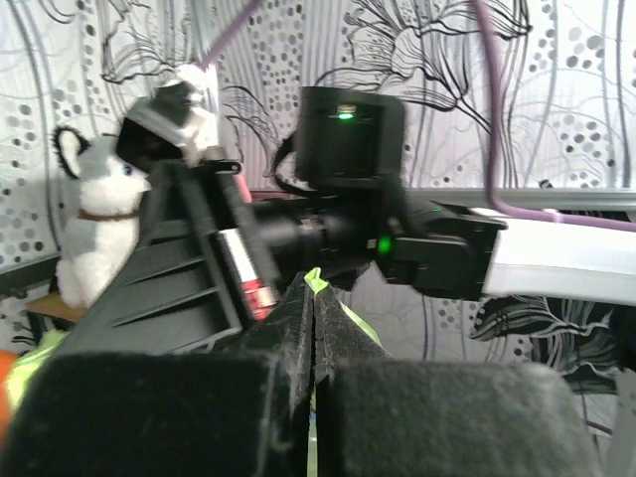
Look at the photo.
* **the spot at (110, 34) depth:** 67 cm.
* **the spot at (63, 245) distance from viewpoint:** 51 cm.
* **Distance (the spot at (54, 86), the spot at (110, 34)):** 15 cm.
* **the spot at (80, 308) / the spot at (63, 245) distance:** 9 cm.
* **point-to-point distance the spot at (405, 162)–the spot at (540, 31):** 28 cm.
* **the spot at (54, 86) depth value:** 60 cm.
